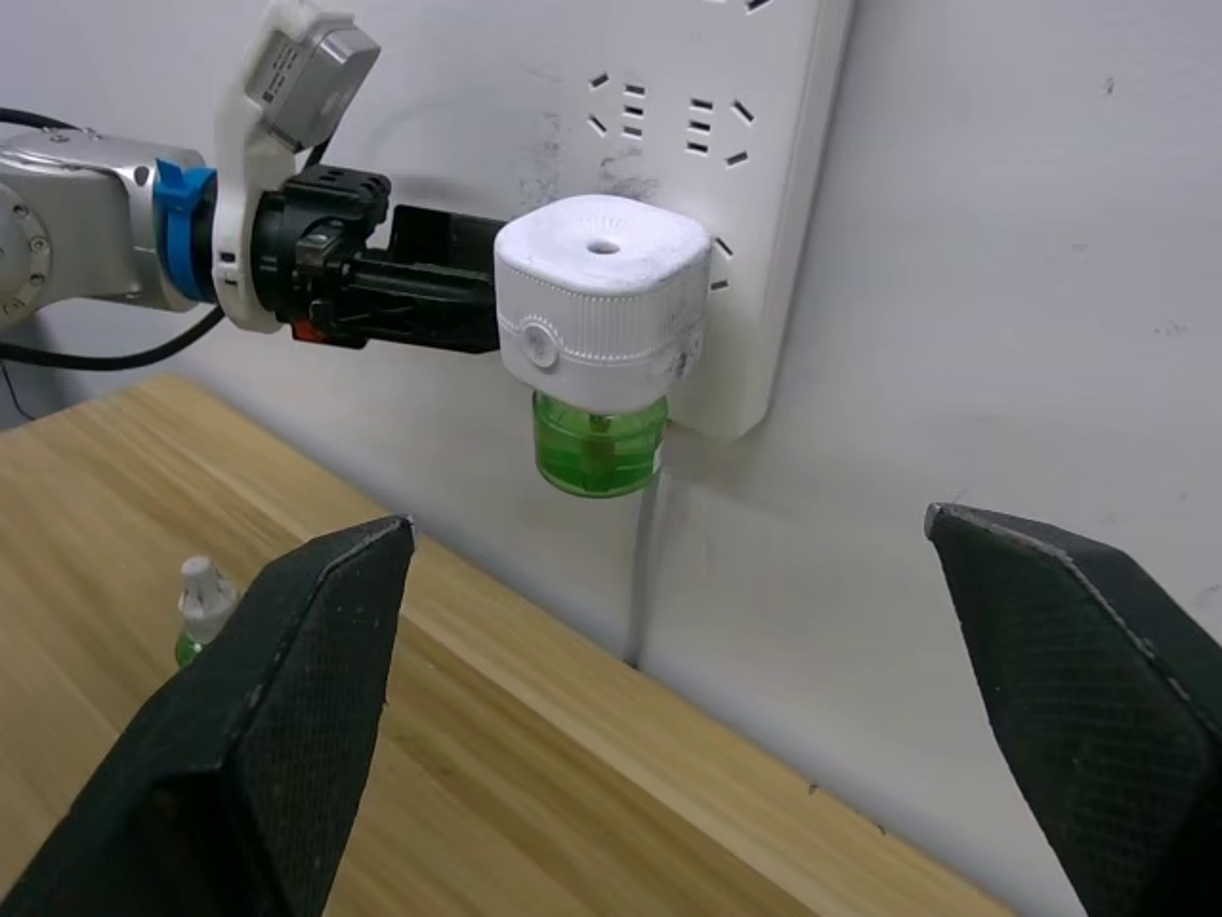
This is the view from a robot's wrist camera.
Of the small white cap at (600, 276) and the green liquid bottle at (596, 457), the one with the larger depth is the green liquid bottle.
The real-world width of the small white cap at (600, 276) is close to 5.9 centimetres.
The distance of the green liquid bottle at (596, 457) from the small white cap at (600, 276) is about 6.3 centimetres.
